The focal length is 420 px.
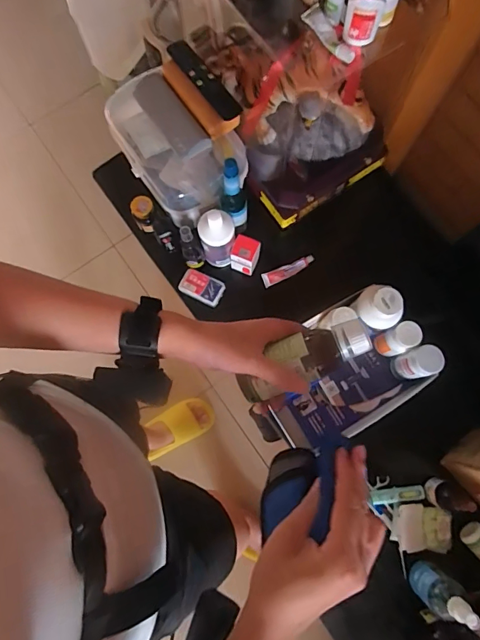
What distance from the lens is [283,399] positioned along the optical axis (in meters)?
0.75

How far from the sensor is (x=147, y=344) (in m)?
0.38

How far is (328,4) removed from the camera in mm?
510

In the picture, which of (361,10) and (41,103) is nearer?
(361,10)

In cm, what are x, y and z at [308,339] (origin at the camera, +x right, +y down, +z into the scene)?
(6.4, 1.8, 39.6)

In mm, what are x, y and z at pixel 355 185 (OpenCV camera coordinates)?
(258, -299, 940)

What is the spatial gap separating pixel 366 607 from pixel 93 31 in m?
1.18

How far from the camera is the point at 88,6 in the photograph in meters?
0.79

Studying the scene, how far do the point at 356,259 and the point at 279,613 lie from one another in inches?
32.90

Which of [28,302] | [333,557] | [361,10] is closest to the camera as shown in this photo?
[333,557]

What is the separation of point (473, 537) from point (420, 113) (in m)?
0.71

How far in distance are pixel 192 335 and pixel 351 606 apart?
662 millimetres

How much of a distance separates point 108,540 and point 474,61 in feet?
2.38

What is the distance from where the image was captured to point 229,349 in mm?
383

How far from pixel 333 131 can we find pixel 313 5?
0.713 feet

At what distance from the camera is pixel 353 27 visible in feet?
1.64

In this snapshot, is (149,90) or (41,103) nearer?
(149,90)

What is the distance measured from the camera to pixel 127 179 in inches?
33.66

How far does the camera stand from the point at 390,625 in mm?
719

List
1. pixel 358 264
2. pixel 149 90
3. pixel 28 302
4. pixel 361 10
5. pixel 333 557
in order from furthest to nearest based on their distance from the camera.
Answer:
pixel 358 264
pixel 149 90
pixel 361 10
pixel 28 302
pixel 333 557

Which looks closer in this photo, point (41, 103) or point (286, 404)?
point (286, 404)

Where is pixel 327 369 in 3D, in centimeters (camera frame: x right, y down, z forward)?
(8.2, 4.7, 39.7)

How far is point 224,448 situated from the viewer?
1254 millimetres
